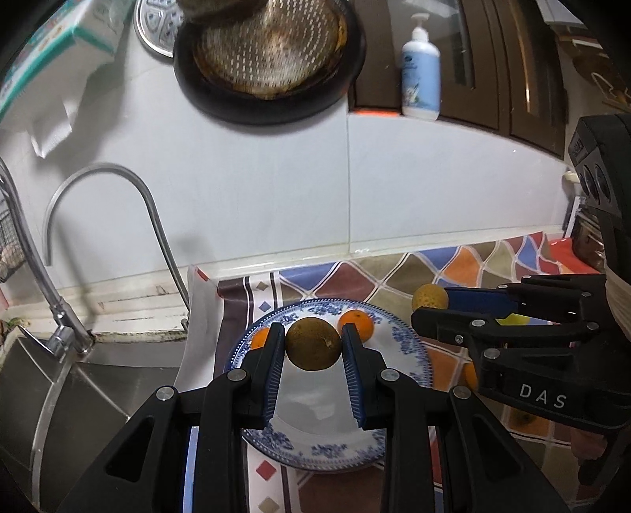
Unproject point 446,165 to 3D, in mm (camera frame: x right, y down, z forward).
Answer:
(208, -159, 311)

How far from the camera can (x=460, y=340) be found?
102mm

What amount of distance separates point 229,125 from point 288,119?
0.07 meters

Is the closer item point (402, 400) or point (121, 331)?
point (402, 400)

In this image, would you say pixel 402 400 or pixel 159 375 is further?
pixel 159 375

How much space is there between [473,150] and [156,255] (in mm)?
533

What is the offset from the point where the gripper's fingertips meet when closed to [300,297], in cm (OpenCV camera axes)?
(-1.7, 0.7, 21.6)

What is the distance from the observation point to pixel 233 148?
0.857 ft

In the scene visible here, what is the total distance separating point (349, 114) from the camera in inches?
10.21

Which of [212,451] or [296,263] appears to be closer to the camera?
[212,451]

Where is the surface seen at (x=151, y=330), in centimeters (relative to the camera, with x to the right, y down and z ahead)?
(-25.1, 9.7, 30.8)

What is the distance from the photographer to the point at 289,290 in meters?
0.34

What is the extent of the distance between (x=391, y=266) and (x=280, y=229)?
173 millimetres

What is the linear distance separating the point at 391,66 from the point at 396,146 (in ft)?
0.52

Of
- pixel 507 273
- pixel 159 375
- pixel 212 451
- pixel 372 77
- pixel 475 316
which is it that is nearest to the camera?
pixel 212 451

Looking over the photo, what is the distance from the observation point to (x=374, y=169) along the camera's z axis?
304mm

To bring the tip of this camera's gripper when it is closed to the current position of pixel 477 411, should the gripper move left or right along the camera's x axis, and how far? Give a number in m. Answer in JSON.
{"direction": "right", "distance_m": 0.051}

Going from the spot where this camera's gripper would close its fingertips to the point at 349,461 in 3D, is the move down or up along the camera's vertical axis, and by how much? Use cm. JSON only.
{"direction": "down", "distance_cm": 12.2}

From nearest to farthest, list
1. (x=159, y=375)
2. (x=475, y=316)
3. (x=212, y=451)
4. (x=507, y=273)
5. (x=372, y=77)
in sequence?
(x=212, y=451)
(x=475, y=316)
(x=159, y=375)
(x=372, y=77)
(x=507, y=273)

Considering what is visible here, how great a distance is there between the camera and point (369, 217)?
0.34m

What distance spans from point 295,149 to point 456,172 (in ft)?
0.84

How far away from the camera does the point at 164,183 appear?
10.45 inches

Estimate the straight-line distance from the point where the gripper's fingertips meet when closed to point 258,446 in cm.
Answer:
13.0

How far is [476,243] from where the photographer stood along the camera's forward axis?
370mm

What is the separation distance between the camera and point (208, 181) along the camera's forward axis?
27.8cm

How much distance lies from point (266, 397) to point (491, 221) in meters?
0.50

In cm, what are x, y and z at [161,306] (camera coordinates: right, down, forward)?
(-24.9, 6.3, 34.0)
